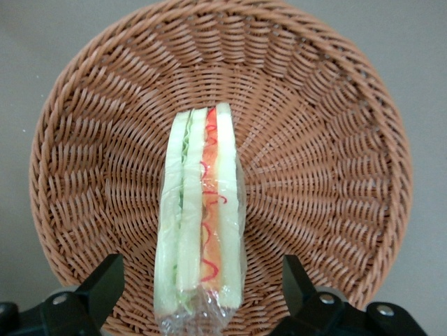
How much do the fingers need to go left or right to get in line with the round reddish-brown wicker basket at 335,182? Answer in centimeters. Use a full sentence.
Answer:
The left/right displacement of the round reddish-brown wicker basket at 335,182 relative to the tool tip is 11.3cm to the right.
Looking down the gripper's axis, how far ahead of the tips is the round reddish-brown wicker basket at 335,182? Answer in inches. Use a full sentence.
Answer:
Looking down the gripper's axis, the fingertips are behind the round reddish-brown wicker basket at 335,182 by 3.4in.
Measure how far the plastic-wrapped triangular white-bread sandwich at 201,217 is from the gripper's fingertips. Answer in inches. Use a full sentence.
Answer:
Distance from the claw tips to the plastic-wrapped triangular white-bread sandwich at 201,217 is estimated at 1.1in.
